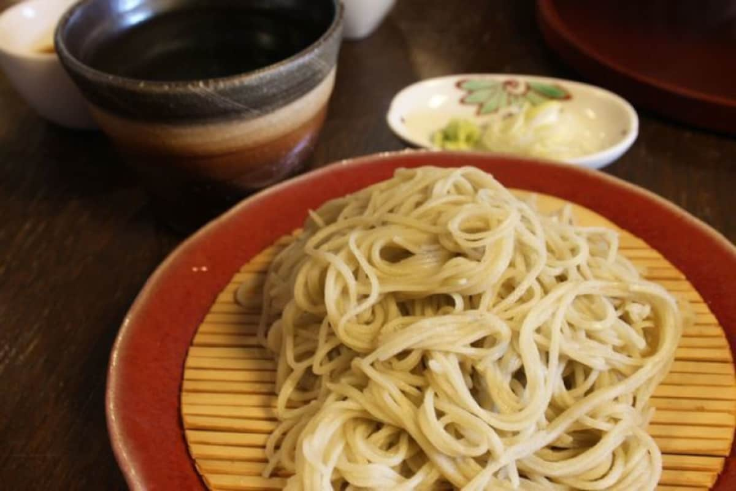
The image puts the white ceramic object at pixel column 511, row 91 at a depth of 48.6cm.
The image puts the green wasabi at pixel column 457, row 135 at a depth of 46.1cm.
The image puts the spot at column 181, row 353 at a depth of 34.8cm.
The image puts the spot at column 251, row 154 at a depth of 39.5cm.
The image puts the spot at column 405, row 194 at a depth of 35.2cm.
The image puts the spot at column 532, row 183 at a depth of 39.6cm.
